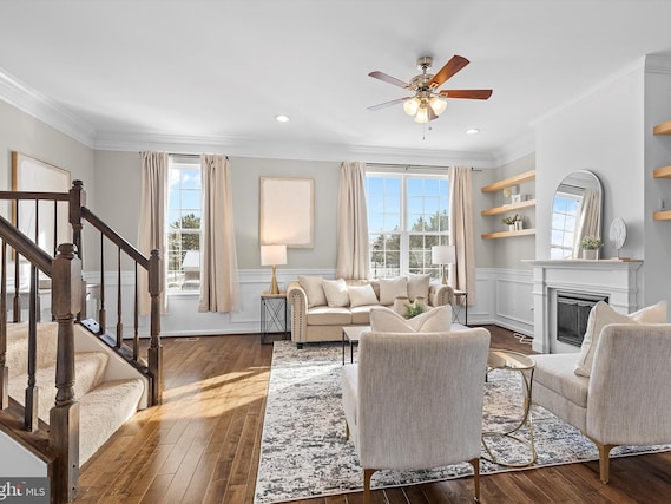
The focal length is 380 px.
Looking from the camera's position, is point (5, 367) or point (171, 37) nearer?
point (5, 367)

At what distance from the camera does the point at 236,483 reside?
2022 mm

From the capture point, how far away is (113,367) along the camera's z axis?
118 inches

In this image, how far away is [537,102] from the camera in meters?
4.24

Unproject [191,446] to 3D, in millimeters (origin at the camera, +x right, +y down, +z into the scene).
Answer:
(-897, 1217, 2425)

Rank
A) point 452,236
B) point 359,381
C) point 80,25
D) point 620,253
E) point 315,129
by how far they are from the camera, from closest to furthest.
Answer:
point 359,381 < point 80,25 < point 620,253 < point 315,129 < point 452,236

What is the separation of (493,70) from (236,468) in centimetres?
377

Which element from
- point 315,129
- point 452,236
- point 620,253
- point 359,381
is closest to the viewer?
point 359,381

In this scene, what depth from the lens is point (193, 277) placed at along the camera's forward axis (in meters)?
5.79

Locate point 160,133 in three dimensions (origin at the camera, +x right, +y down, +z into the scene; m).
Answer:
(-2.45, -1.66, 5.47)

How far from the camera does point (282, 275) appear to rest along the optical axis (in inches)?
233

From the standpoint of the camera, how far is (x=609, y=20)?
2752 mm

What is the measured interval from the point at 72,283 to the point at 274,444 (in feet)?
4.88

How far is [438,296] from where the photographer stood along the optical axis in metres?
5.19

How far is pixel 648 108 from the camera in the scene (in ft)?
11.0

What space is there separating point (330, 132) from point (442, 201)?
232 centimetres

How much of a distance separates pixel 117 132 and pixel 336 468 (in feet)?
17.3

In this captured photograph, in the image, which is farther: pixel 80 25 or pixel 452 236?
pixel 452 236

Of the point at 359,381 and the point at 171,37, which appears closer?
the point at 359,381

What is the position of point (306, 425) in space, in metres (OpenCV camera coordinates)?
(-0.20, 1.21, 2.69)

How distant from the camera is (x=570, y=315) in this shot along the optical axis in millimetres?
4223

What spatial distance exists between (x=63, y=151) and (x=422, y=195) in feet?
16.5

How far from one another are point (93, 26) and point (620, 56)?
4289mm
